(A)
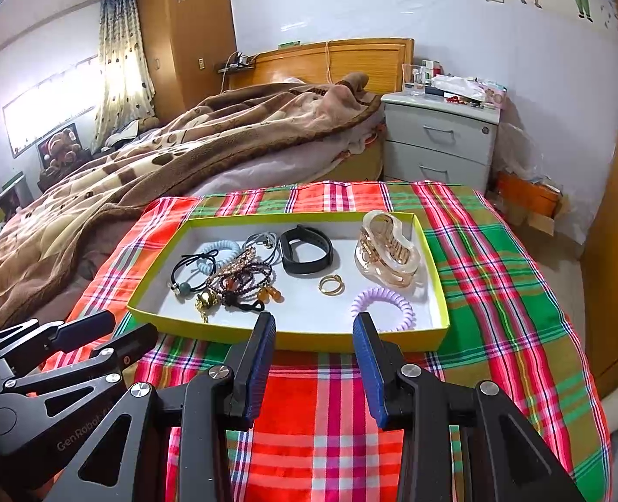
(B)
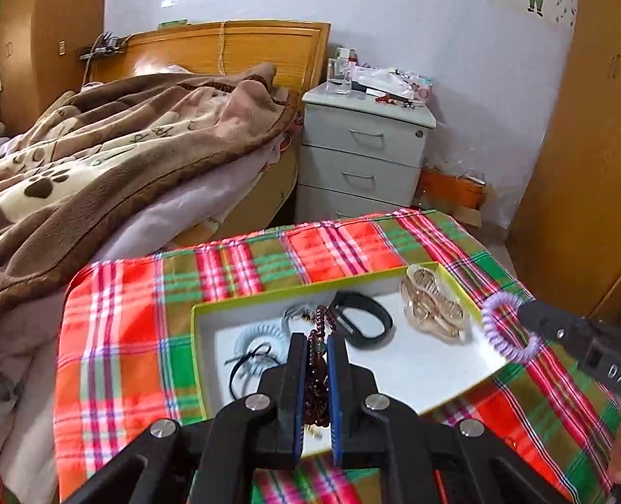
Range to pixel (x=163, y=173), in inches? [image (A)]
Around 21.1 in
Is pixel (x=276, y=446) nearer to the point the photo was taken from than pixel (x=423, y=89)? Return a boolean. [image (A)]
True
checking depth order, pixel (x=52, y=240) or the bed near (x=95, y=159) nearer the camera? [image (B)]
Pixel (x=52, y=240)
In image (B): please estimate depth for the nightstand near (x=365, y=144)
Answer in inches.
Around 35.0 in
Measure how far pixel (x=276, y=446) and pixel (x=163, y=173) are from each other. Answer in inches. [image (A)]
Around 23.3 in
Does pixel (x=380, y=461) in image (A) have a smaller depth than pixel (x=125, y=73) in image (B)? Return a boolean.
True
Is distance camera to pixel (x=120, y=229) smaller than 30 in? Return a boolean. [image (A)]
True
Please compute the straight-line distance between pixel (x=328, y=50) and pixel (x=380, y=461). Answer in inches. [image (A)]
Around 63.1 in
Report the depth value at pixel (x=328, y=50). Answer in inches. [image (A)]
Around 45.4 in
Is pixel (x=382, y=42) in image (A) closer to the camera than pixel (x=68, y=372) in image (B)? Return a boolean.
False
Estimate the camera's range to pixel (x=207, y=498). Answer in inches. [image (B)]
Around 1.7 in
